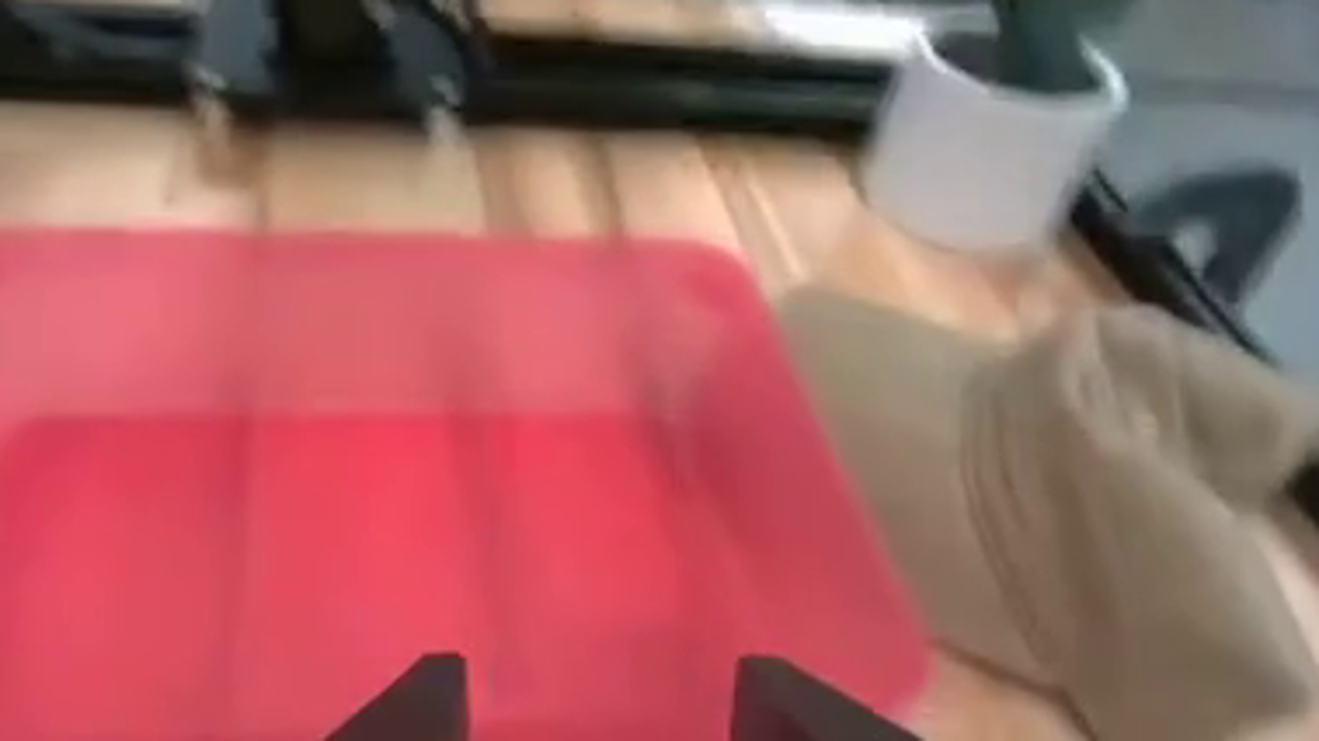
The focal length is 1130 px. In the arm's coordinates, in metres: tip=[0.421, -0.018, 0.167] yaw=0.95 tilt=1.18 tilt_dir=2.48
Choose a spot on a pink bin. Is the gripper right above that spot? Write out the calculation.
Pink bin: pixel (342, 506)
Spot straight below the gripper: below the image
Offset right in the image ≈ -0.047 m
Offset up in the image ≈ 0.203 m
Image right, in the arm's axes = (cos(yaw), sin(yaw)) = (cos(0.95), sin(0.95)) = (0.582, 0.813)
Image up, in the arm's axes = (-sin(yaw), cos(yaw)) = (-0.813, 0.582)
Move = offset right * image right + offset up * image up = -0.047 * (0.582, 0.813) + 0.203 * (-0.813, 0.582) = (-0.192, 0.080) m
Target = tip + move = (0.421, -0.018) + (-0.192, 0.080) = (0.229, 0.062) m
Length of the move = sqrt((-0.192)^2 + 0.080^2) = 0.208 m
Lined up (within 0.02 m)? 0.208 >= 0.02, so no
